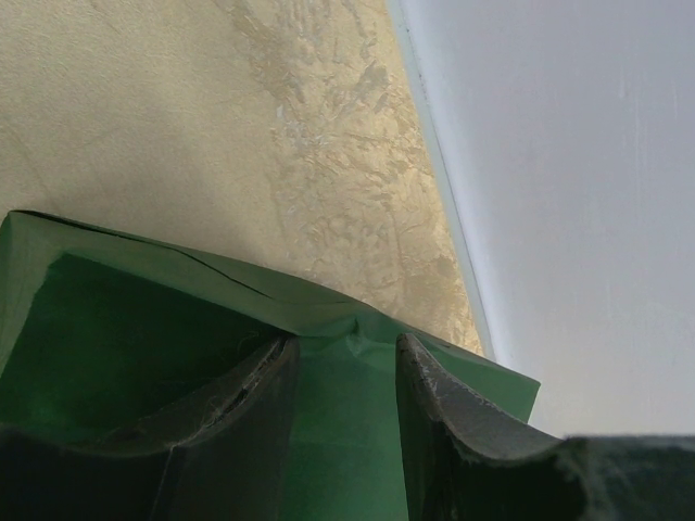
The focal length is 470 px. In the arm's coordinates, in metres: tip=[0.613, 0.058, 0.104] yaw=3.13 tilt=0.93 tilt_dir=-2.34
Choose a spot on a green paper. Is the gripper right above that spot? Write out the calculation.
Green paper: pixel (113, 317)
Going straight down, the gripper lands at: (320, 330)
Error right in the image ≈ -0.060 m
Error up in the image ≈ 0.015 m
Image right, in the arm's axes = (cos(yaw), sin(yaw)) = (cos(3.13), sin(3.13)) = (-1.000, 0.012)
Image up, in the arm's axes = (-sin(yaw), cos(yaw)) = (-0.012, -1.000)
Move = error right × image right + error up × image up = -0.060 × (-1.000, 0.012) + 0.015 × (-0.012, -1.000) = (0.060, -0.016) m
Target = tip + move = (0.613, 0.058) + (0.060, -0.016) = (0.673, 0.042) m
Distance to move = √(0.060² + (-0.016)²) = 0.062 m
Lined up (within 0.02 m)? 0.062 ≥ 0.02, so no
